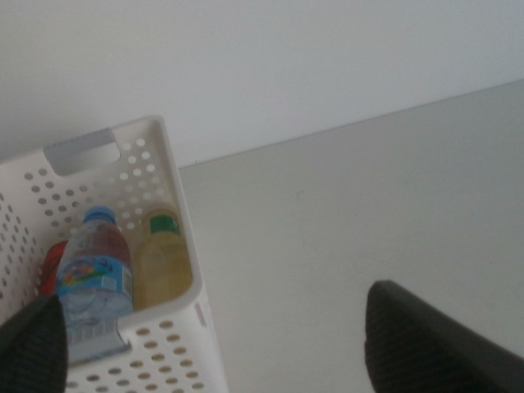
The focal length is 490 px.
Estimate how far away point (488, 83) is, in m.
0.641
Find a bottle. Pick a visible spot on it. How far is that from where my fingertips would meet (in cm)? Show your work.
Where the fingertips would meet: pixel (226, 317), depth ~ 11.9 cm
Bottle: pixel (94, 272), depth ~ 39.9 cm
Forward = object depth - fingertip depth = 39.9 - 11.9 = 28.0 cm
Right of the fingertips ~ -9.8 cm
Down from the fingertips ~ 3.1 cm
Total distance = sqrt(forward**2 + right**2 + down**2) = sqrt(28.0**2 + (-9.8)**2 + 3.1**2) = 29.8 cm
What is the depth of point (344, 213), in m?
0.534
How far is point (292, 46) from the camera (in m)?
0.590
